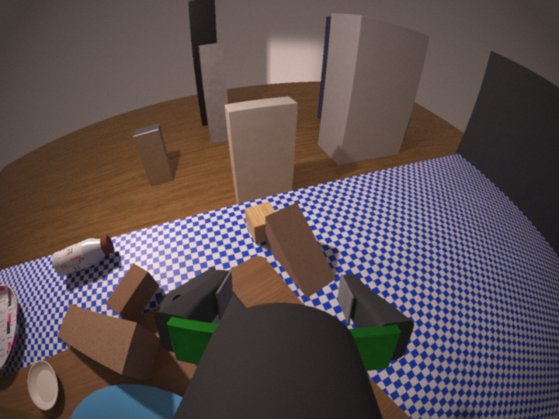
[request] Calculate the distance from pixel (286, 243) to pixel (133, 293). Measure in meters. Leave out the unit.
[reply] 0.215
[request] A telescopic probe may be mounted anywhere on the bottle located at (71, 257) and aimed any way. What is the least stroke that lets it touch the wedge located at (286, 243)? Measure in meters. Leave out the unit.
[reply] 0.258
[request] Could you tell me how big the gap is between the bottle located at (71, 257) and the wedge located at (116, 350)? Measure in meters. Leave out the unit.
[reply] 0.054
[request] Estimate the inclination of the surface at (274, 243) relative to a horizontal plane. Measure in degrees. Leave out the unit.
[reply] 89
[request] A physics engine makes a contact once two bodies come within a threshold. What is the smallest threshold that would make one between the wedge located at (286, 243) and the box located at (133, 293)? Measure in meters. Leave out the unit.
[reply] 0.173
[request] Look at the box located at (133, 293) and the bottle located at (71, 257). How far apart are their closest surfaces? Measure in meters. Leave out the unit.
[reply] 0.078
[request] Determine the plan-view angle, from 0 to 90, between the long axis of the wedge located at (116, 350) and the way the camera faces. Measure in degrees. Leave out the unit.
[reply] 87
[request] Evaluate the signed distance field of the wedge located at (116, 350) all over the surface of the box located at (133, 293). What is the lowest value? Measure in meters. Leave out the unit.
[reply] 0.007
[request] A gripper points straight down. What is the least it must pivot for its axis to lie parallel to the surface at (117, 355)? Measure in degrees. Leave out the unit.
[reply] 71
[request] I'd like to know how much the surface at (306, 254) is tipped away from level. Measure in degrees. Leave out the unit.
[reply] 33
